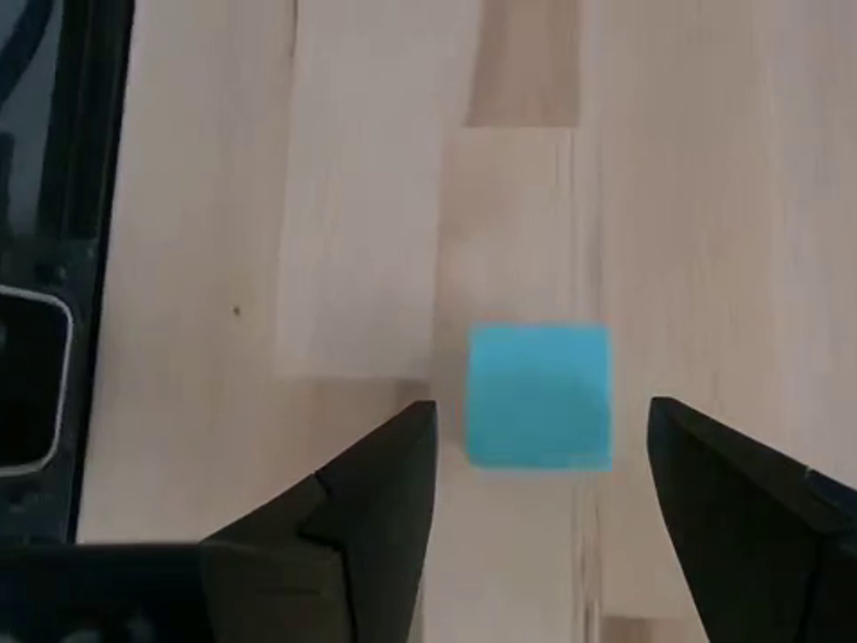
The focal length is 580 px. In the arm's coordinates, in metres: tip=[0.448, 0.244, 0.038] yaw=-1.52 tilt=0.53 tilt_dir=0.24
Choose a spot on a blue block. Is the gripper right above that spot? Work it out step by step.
Blue block: pixel (538, 365)
Spot straight below the gripper: (553, 420)
Error right in the image ~ -0.003 m
Error up in the image ~ 0.011 m
Image right, in the arm's axes = (cos(yaw), sin(yaw)) = (cos(-1.52), sin(-1.52)) = (0.051, -0.999)
Image up, in the arm's axes = (-sin(yaw), cos(yaw)) = (0.999, 0.051)
Move = error right * image right + error up * image up = -0.003 * (0.051, -0.999) + 0.011 * (0.999, 0.051) = (0.011, 0.004) m
Target = tip + move = (0.448, 0.244) + (0.011, 0.004) = (0.459, 0.248) m
Length of the move = sqrt(0.011**2 + 0.004**2) = 0.012 m
Lined up (within 0.02 m)? 0.012 < 0.02, so yes
